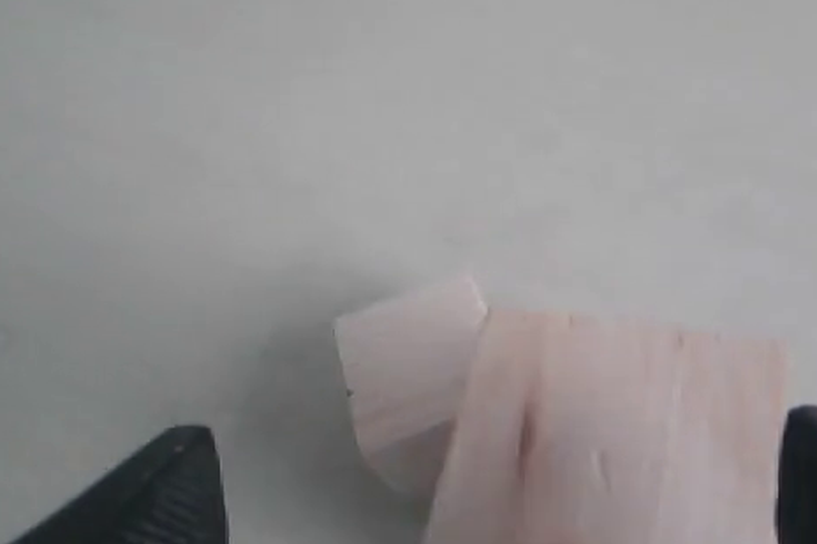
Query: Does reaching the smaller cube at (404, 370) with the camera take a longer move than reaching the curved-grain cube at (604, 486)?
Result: yes
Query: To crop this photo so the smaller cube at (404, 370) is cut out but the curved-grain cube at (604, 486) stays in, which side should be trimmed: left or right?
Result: left
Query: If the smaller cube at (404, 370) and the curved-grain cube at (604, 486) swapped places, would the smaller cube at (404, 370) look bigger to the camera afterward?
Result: yes
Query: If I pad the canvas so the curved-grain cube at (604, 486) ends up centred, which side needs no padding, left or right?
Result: left
